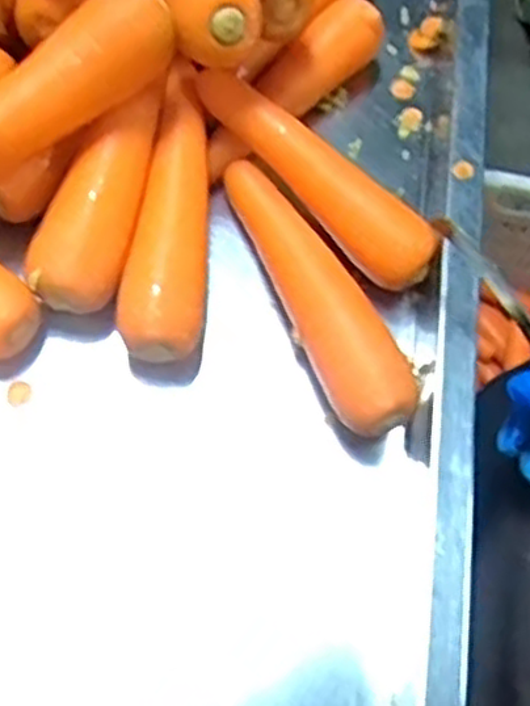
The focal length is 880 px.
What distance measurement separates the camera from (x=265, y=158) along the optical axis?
52.2 cm

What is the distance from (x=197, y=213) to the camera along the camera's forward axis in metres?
0.509

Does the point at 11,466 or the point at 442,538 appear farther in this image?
the point at 11,466

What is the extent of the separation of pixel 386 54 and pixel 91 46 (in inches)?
9.29

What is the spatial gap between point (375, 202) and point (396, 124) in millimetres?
110

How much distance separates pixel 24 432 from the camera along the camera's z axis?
0.483 m

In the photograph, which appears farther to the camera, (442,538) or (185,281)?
(185,281)

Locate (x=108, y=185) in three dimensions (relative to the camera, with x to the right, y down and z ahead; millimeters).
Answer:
(-86, -91, 481)

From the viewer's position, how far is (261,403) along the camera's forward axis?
0.520m

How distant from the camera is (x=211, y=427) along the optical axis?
1.699 feet

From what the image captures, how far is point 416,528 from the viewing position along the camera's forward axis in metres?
0.500

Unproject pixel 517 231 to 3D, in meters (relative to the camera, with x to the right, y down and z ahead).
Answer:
(0.360, -0.172, 1.279)

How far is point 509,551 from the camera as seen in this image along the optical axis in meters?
0.486

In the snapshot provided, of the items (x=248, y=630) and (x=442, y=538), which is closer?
(x=442, y=538)

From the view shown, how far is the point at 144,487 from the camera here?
0.501 meters

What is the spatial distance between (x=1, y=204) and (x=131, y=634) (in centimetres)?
25.2

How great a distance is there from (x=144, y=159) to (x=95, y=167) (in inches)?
1.23

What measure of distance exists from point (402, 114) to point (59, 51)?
0.241m

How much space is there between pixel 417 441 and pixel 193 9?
262 mm

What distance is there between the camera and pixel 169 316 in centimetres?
46.6

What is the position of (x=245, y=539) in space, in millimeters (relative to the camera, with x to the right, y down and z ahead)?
(-11, 109, 504)
